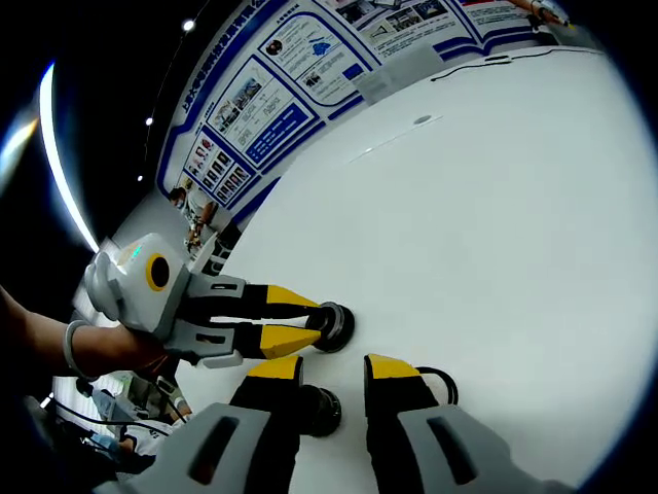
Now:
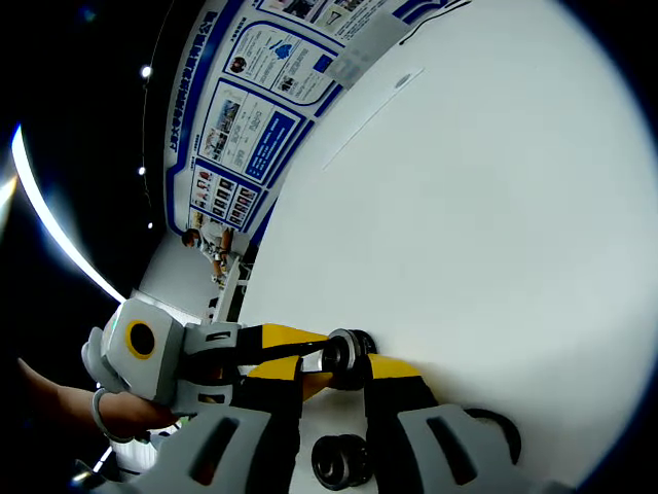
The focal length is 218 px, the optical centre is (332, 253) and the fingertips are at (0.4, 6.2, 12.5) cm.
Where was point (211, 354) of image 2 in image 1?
[215, 300]
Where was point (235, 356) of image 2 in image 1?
[239, 306]
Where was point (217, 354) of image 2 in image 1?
[221, 301]
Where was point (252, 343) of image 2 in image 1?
[256, 298]
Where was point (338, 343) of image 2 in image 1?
[328, 313]
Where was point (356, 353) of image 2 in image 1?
[340, 323]
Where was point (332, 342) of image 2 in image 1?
[323, 310]
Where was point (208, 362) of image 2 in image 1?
[210, 308]
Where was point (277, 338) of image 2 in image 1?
[279, 297]
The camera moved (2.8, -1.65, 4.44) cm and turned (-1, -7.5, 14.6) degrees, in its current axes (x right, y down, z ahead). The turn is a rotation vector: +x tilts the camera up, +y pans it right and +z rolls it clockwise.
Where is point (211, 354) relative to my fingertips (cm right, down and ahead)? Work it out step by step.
In image 1: (215, 300)
Lens distortion: too large to triangulate
Depth by eye ≈ 13.2 cm
Right of the camera ≈ -9.1 cm
Down from the camera ≈ 7.5 cm
Offset = (right, down, depth) − fingertips = (-9.1, 7.5, 13.2) − (0.4, 6.2, 12.5) = (-9.5, 1.3, 0.7) cm
Is that point where the fingertips would close? no
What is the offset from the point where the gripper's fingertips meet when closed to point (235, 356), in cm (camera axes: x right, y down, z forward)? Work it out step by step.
In image 1: (239, 306)
Lens distortion: too large to triangulate
Depth by eye ≈ 13.7 cm
Right of the camera ≈ -7.2 cm
Down from the camera ≈ 7.6 cm
Offset = (right, down, depth) − fingertips = (-7.2, 7.6, 13.7) − (0.4, 6.2, 12.5) = (-7.6, 1.4, 1.2) cm
Is that point where the fingertips would close? no
